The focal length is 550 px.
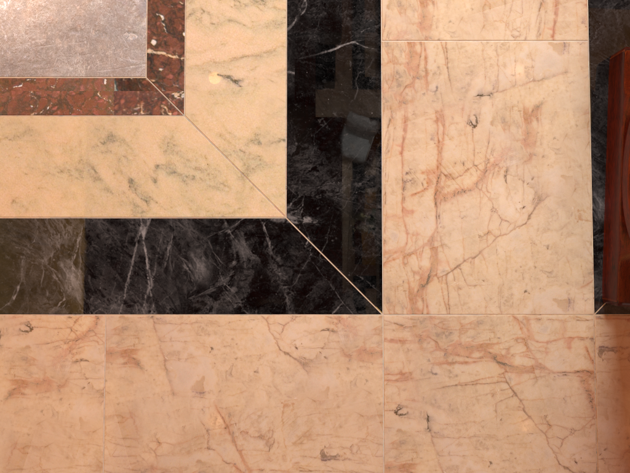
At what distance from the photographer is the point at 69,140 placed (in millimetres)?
1307

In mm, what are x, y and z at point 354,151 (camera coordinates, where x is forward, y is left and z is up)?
(1306, -95, 152)

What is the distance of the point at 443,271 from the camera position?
4.25 ft

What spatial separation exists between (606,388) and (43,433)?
1.33 meters

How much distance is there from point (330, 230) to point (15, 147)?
0.78 metres

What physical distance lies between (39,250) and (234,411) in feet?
1.97

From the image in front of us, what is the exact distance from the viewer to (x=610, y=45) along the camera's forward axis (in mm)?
1317

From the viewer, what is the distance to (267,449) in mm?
1278

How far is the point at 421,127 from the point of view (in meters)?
1.31

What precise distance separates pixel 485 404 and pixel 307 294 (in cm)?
49

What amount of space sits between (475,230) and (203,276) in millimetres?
656

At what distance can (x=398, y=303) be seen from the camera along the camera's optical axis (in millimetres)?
1292

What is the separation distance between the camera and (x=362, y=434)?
1.28 m

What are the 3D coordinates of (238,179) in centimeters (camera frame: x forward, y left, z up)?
(130, 18, 8)

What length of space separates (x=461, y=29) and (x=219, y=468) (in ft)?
3.91

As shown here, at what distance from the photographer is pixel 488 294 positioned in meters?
1.29

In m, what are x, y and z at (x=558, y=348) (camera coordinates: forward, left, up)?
(1.29, -0.58, -0.32)

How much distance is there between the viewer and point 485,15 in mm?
1320
